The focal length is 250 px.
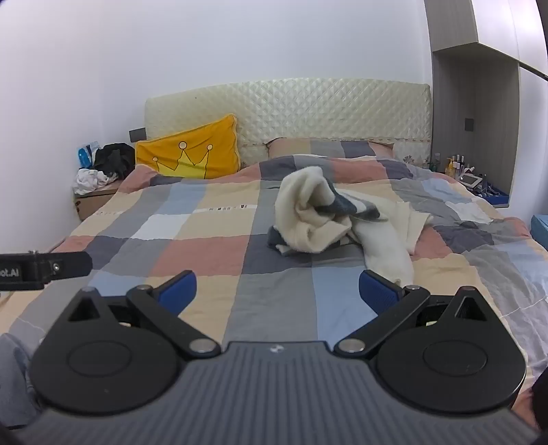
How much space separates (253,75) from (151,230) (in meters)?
1.09

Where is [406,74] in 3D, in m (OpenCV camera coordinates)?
(0.806, -0.874, 1.291)

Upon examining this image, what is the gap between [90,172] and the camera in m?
1.24

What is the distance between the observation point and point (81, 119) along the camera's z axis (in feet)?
4.20

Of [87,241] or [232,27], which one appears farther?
[232,27]

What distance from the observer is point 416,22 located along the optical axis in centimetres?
113.8

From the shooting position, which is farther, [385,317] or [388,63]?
[388,63]

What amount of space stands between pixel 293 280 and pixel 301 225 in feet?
0.42

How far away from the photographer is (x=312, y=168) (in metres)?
0.55

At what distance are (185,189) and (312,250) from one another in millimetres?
761

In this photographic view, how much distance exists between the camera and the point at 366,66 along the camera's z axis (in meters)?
1.30

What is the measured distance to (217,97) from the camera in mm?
1344

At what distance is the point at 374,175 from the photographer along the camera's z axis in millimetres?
1070

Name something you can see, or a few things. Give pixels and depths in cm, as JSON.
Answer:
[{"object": "shelf niche", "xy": [479, 178], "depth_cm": 118.0}]

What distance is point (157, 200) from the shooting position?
3.342ft

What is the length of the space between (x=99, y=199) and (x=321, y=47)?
1.61m

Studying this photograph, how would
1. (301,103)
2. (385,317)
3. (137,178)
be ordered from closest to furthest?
1. (385,317)
2. (137,178)
3. (301,103)

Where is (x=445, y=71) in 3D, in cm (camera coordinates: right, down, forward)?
(107.1, -90.8, 119.3)
